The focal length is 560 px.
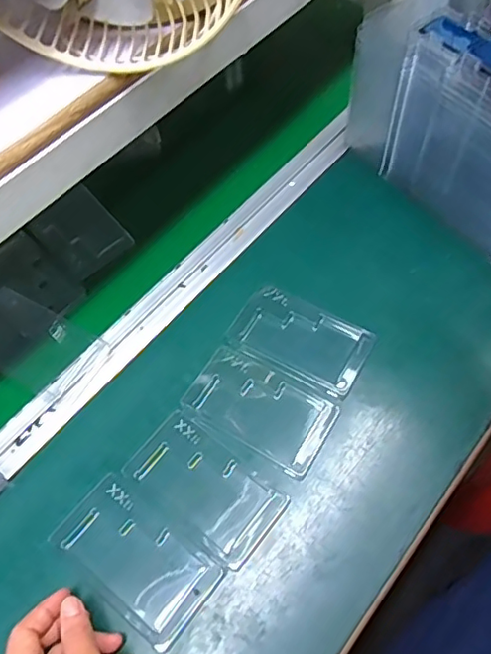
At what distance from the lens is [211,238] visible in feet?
1.98

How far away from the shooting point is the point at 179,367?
0.53 meters

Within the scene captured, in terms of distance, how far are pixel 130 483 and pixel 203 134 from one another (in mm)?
550

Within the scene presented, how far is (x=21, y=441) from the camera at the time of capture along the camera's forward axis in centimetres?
50.4

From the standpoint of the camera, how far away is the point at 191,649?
0.41 m

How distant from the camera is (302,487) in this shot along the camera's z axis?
467mm

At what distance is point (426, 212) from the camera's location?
60.7 centimetres

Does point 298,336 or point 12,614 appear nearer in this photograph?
point 12,614

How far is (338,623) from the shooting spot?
1.358ft

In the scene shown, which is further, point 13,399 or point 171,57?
point 13,399

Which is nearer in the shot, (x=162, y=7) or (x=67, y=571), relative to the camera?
(x=162, y=7)

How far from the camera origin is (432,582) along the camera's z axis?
0.51 meters

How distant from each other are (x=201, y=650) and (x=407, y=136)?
1.670 feet

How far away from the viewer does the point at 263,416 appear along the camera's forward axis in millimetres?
498

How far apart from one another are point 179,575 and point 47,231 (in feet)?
1.20

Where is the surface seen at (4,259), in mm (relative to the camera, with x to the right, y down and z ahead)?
(-254, -71, 595)

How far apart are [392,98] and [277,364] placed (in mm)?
295

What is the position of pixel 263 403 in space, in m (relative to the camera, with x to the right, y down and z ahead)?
(0.016, 0.070, 0.503)

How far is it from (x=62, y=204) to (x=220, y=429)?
0.976 ft

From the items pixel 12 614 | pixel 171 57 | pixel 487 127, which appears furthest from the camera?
pixel 487 127

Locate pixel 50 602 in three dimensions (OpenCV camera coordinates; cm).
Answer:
(-14.0, 19.9, 39.9)

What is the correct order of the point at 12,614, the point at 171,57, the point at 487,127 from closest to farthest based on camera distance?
the point at 171,57
the point at 12,614
the point at 487,127

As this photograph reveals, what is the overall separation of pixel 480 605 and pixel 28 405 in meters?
0.41
